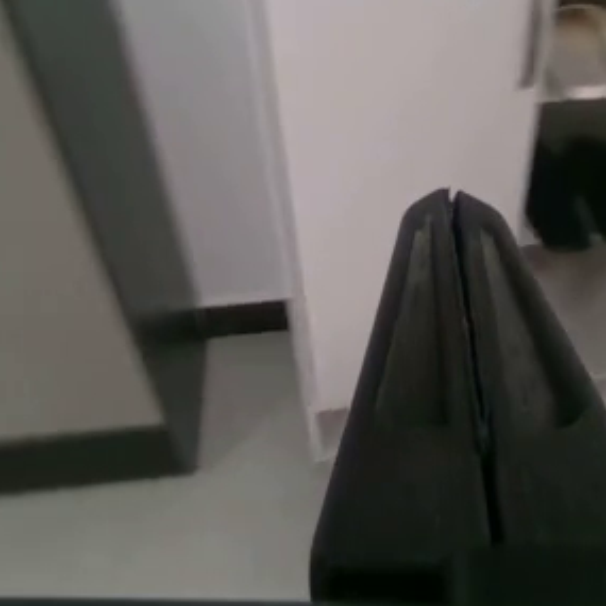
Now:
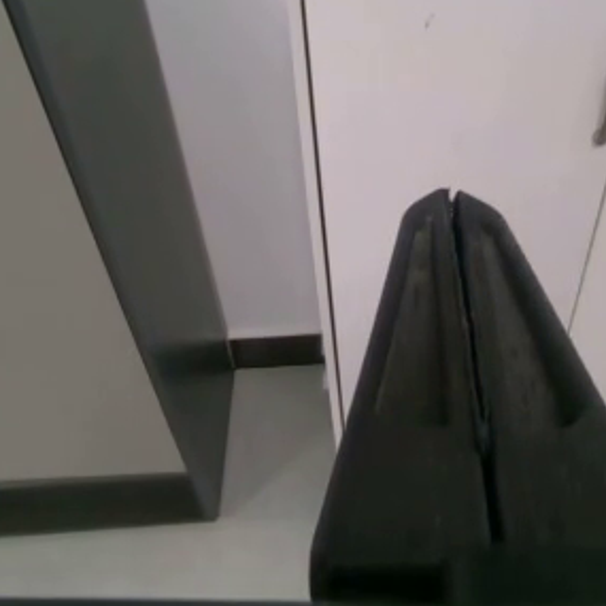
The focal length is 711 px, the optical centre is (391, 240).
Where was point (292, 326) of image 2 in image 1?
[260, 292]
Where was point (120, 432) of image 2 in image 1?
[100, 385]
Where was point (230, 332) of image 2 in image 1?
[203, 301]
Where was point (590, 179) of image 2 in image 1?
[516, 124]
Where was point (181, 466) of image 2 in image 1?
[160, 419]
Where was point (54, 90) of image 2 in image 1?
[30, 47]
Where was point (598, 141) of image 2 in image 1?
[523, 84]
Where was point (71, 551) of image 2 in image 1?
[56, 509]
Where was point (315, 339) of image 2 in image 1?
[282, 304]
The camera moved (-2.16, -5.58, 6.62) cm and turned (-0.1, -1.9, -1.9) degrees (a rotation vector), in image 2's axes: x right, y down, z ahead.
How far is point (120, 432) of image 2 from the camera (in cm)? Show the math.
Match in image 1: (100, 385)
Lens distortion: small
Without the rotation = (100, 385) rotated by (0.1, 1.9, 1.9) degrees = (123, 373)
Disparity in y = 373 − 432 = -59 px
Pixels from centre = 373 − 240 = 133 px
Depth = (focal length × move down − pixels from centre × move ahead) / disparity = (711 × (-5.58) − 133 × 6.62) / (-59) = (-3967.38 − 880.46) / (-59) = -4847.84 / (-59) = 82.2 cm
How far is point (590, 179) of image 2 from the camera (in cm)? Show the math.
Match in image 1: (516, 124)
Lens distortion: small
Without the rotation = (516, 124) rotated by (0.1, 1.9, 1.9) degrees = (544, 127)
Disparity in y = 127 − 179 = -52 px
Pixels from centre = 127 − 240 = -113 px
Depth = (focal length × move down − pixels from centre × move ahead) / disparity = (711 × (-5.58) − (-113) × 6.62) / (-52) = (-3967.38 − (-748.06)) / (-52) = -3219.32 / (-52) = 61.9 cm
